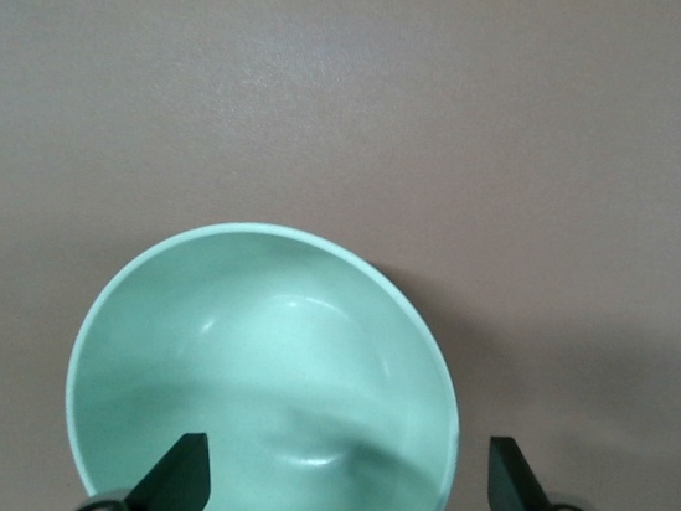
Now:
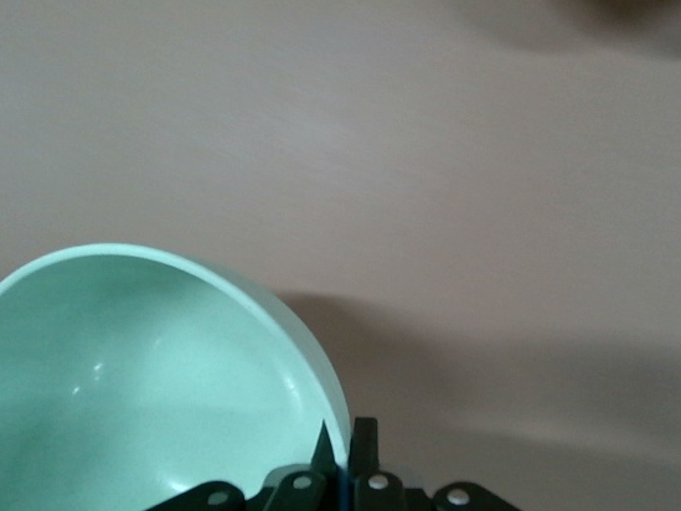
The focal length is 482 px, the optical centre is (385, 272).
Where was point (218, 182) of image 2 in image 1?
[150, 61]
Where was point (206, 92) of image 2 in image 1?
out of view
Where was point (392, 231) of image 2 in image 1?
[335, 122]
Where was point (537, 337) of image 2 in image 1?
[483, 243]
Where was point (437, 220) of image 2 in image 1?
[383, 111]
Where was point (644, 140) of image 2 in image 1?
[610, 31]
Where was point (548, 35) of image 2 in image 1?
out of view
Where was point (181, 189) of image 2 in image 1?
[109, 67]
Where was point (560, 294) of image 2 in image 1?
[509, 197]
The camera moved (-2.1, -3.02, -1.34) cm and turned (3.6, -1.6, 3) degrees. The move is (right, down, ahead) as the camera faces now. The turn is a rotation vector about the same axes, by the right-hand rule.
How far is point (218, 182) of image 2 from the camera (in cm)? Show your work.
Match in image 1: (150, 61)
Lens distortion: small
Without the rotation = (150, 61) rotated by (-3.6, 1.6, -3) degrees = (162, 110)
Shift in y = 110 − 182 = -72 px
Pixels from centre = 110 − 272 = -162 px
Depth = (focal length × move down − pixels from centre × move ahead) ÷ shift = (482 × (-3.02) − (-162) × (-1.34)) ÷ (-72) = (-1455.64 − 217.08) ÷ (-72) = -1672.72 ÷ (-72) = 23.2 cm
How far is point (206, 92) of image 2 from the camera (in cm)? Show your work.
Match in image 1: out of view, so can't triangulate
Estimated depth ≈ 22.5 cm
